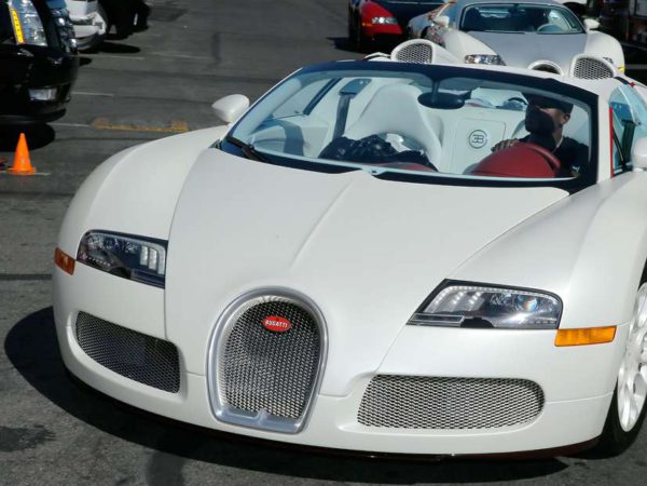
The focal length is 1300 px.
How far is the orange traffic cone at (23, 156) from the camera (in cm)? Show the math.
Endpoints: (24, 133), (11, 173)
Actual size: about 31.8 cm
Apparent size = sqrt((24 - 11)^2 + (173 - 133)^2) = 42 px
Distance from the camera = focal length * actual size / apparent size = 1300 * 31.8 / 42 = 984.3 cm
